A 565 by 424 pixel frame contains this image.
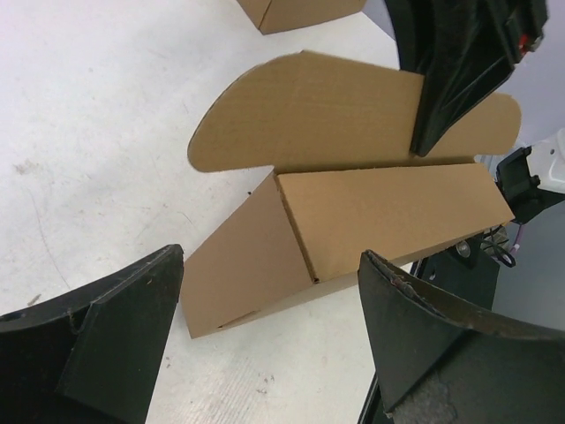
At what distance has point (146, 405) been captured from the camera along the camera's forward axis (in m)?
0.113

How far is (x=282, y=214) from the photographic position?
177mm

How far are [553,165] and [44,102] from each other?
1.947ft

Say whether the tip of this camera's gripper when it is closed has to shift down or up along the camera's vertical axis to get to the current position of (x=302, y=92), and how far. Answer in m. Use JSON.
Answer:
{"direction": "up", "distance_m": 0.076}

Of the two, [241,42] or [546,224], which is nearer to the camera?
[241,42]

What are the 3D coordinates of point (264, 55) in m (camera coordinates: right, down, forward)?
(-0.024, -0.243, 0.522)

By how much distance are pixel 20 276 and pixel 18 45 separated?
0.831ft

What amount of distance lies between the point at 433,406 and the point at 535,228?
2.404 feet

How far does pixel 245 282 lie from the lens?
0.714ft

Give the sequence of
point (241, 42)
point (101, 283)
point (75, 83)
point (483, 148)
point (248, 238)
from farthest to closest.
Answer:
point (241, 42), point (75, 83), point (483, 148), point (248, 238), point (101, 283)

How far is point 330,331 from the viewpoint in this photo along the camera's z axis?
0.409 m

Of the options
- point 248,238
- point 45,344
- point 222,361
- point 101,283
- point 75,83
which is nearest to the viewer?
point 45,344

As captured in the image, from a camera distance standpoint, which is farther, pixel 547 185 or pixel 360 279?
pixel 547 185

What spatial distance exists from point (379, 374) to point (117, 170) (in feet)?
1.129

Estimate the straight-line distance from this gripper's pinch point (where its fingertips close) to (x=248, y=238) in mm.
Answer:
62

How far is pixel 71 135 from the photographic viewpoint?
36.3 cm

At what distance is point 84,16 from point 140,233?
0.284 m

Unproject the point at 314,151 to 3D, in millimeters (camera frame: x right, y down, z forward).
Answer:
(19, -36, 192)

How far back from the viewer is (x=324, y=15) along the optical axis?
0.593 metres

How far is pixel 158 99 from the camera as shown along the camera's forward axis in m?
0.422

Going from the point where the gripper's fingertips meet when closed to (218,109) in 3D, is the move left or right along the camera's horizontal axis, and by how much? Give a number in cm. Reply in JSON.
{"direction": "left", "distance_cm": 2.1}

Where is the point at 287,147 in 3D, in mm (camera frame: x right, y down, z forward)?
(3, -35, 177)

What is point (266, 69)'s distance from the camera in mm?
146

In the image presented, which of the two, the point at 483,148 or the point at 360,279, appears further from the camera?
the point at 483,148

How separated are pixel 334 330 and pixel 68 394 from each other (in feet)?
1.217

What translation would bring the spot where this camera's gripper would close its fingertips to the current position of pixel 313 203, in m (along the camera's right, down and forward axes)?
(0.022, -0.024, 0.034)

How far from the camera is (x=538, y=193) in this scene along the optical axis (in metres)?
0.449
